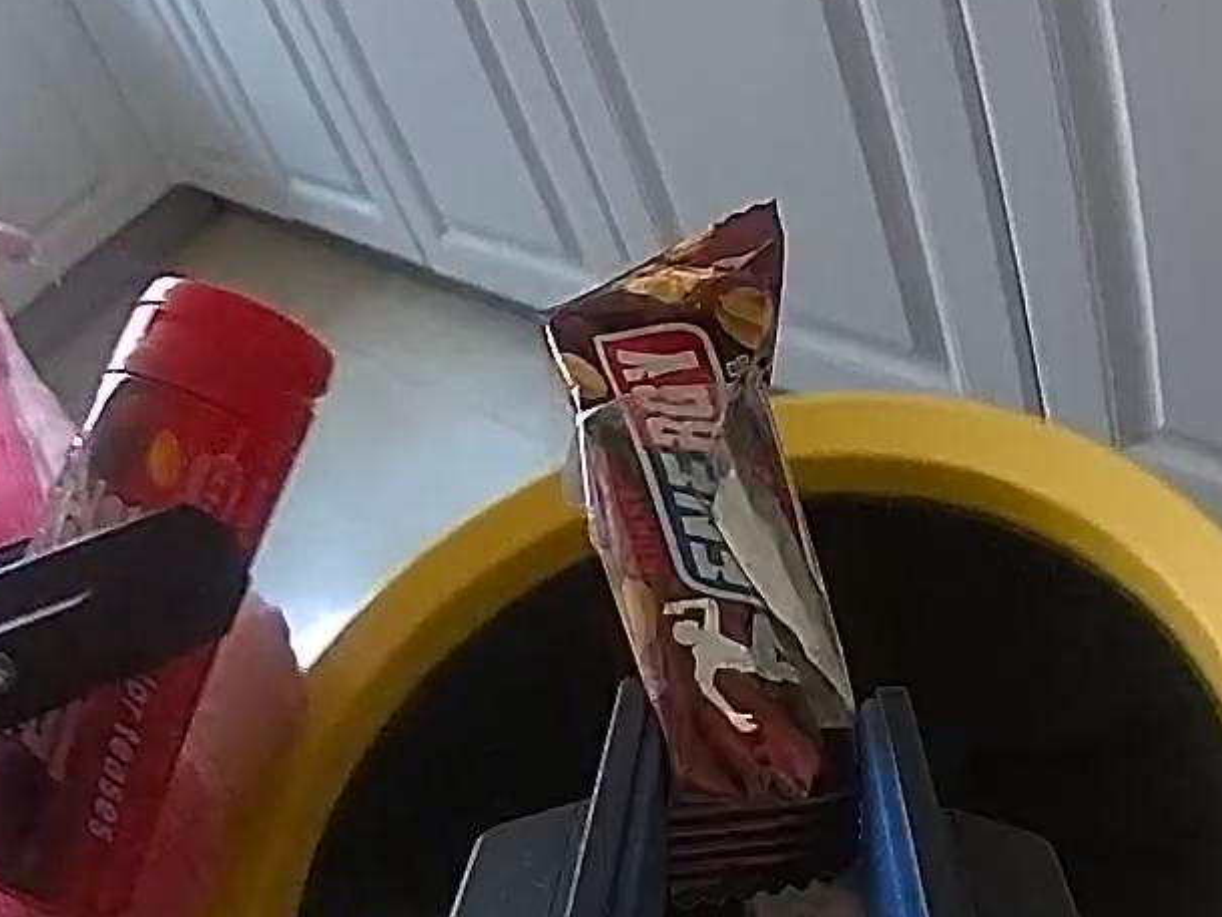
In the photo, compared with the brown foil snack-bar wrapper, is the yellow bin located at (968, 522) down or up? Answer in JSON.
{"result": "down"}

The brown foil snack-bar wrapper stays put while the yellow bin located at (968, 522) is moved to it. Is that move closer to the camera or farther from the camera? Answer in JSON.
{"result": "closer"}

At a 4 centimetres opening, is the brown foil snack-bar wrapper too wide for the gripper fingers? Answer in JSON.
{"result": false}

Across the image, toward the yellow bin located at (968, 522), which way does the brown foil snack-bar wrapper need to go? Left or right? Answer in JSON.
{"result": "right"}

